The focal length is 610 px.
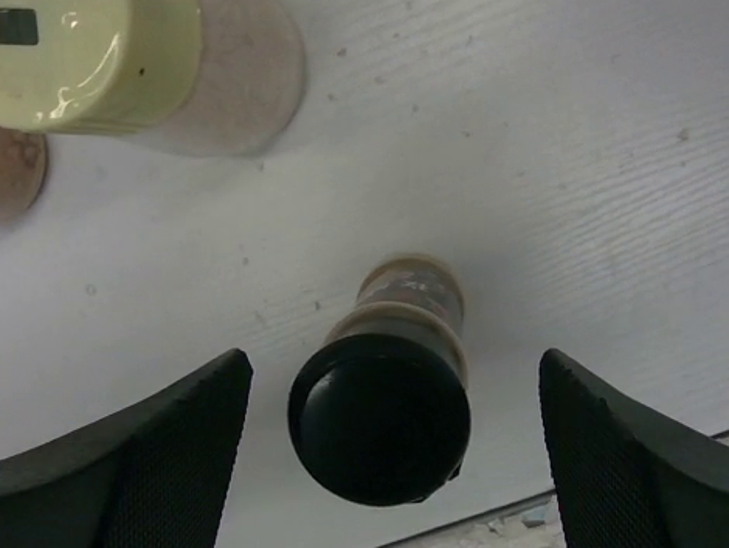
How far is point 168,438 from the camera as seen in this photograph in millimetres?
108

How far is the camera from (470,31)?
207 mm

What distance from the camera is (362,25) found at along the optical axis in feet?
0.697

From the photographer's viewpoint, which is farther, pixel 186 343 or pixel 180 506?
pixel 186 343

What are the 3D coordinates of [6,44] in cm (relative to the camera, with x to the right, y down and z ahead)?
(-6.7, -4.3, 12.1)

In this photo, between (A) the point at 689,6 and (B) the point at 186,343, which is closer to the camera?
(A) the point at 689,6

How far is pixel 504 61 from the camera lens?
207mm

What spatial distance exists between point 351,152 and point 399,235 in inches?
1.35

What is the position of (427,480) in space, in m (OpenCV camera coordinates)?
(0.014, 0.045, 0.128)

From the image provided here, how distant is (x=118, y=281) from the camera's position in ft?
0.805

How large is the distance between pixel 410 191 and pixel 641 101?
0.086 meters

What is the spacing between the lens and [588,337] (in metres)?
0.221

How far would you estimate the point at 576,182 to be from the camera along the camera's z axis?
211 mm

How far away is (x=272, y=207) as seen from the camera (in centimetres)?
23.0

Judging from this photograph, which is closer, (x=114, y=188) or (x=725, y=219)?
(x=725, y=219)

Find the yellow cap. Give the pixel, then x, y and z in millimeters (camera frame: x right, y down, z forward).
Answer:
(30,19), at (-62, -47, 119)

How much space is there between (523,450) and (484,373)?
3.6 centimetres

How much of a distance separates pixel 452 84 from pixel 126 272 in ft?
0.470
